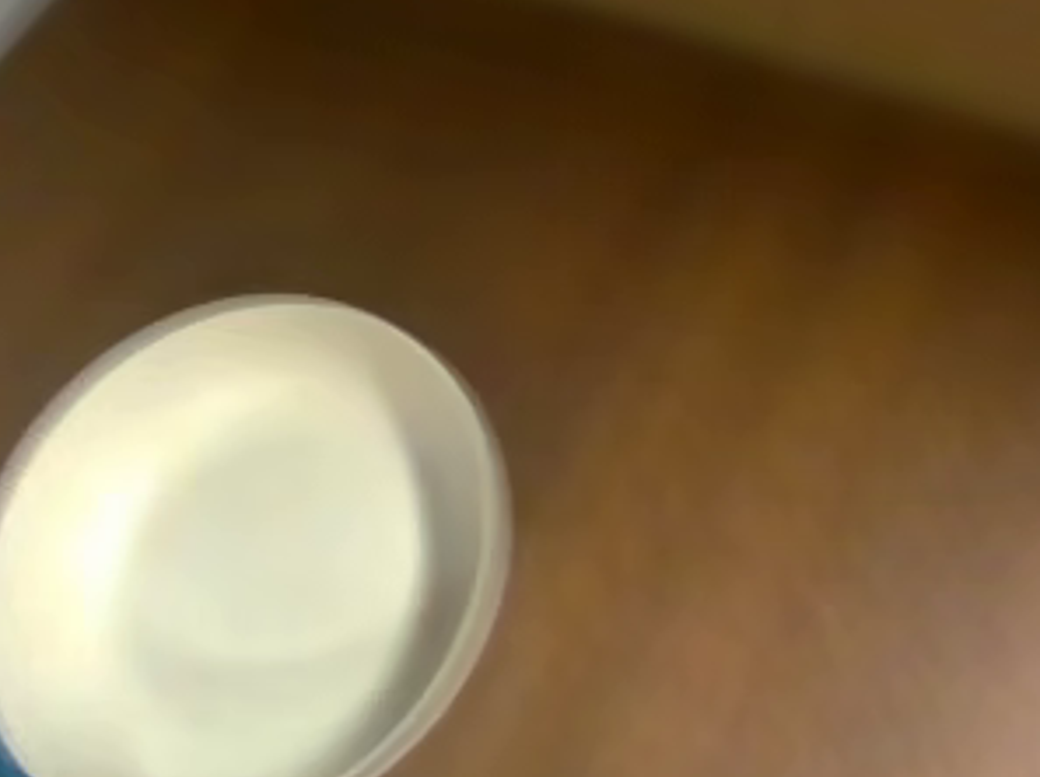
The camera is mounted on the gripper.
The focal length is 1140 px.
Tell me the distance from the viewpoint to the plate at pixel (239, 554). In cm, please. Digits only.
45.4
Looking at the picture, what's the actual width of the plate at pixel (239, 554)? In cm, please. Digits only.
20.6
